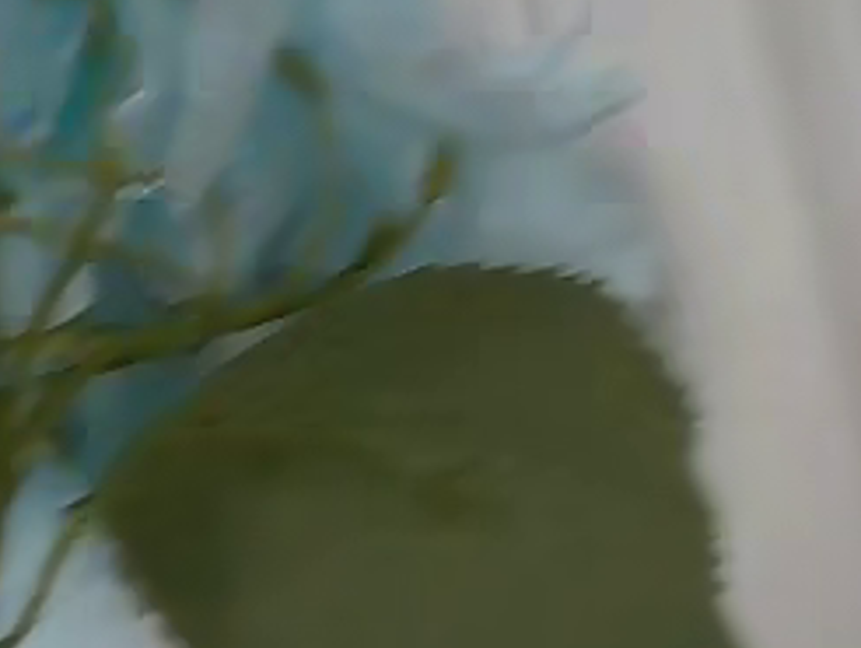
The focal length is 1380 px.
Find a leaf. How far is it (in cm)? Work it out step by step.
Position in the image: (460, 502)
Edge pixels: (140, 584), (686, 445)
Span in pixels = √((686 − 140)² + (584 − 445)²) = 563 px
Physical span ≈ 9.4 cm
Depth = focal length × physical span / span in pixels = 1380 × 9.4 / 563 = 23.0 cm
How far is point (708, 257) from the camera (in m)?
0.23
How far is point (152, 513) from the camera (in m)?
0.23
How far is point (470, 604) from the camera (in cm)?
22.8
